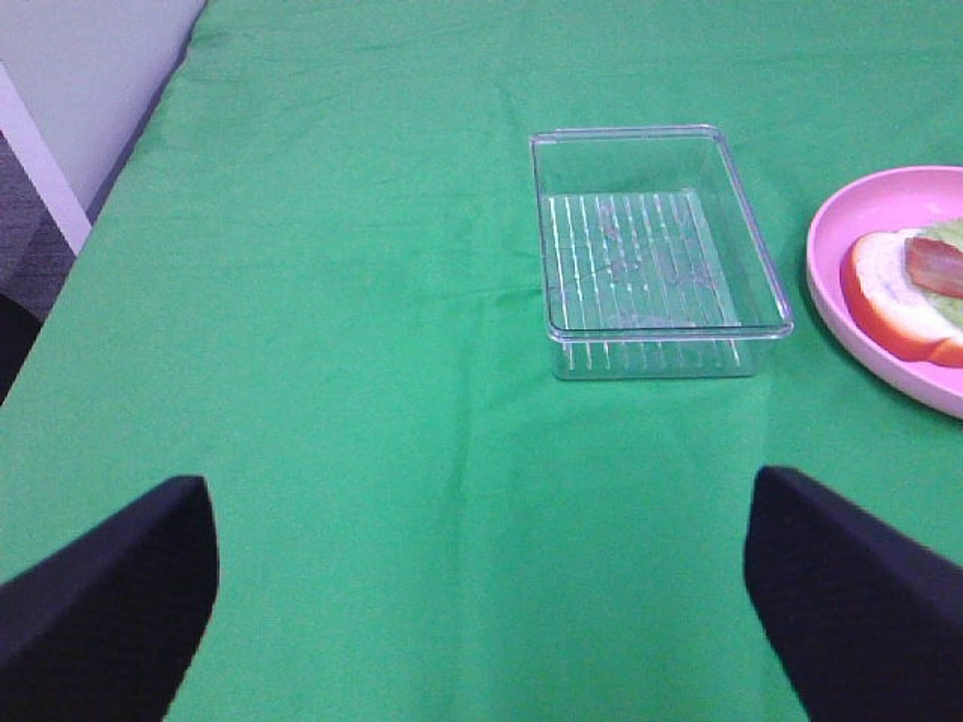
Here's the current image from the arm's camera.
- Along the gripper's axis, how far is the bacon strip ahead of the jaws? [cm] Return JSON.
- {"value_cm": 33.5}
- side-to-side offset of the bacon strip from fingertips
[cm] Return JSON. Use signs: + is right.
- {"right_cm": 28.2}
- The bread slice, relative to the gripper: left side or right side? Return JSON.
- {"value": "right"}
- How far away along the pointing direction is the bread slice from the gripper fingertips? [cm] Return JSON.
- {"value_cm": 31.4}
